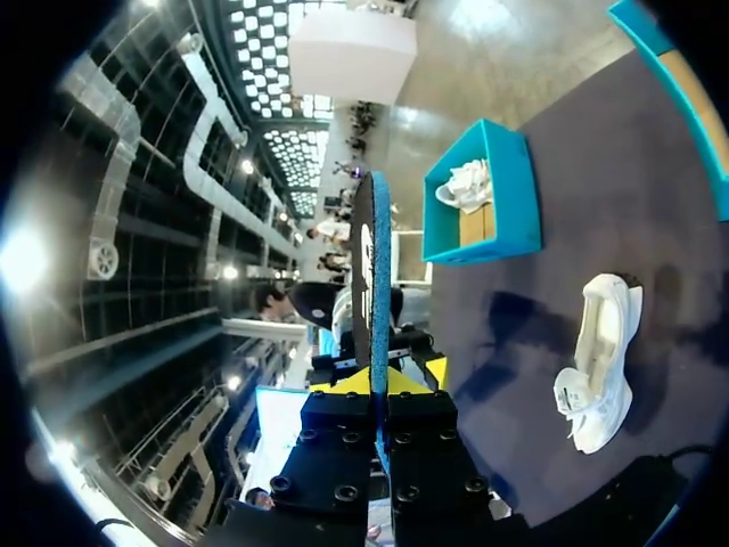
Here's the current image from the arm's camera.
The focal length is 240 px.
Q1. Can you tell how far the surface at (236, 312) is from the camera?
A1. 657.5 centimeters

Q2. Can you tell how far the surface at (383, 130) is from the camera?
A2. 577.6 centimeters

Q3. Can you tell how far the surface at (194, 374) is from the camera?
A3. 442.0 centimeters

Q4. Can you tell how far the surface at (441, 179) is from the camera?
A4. 73.5 centimeters

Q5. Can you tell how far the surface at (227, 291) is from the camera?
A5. 615.8 centimeters

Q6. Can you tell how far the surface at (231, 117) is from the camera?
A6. 456.6 centimeters

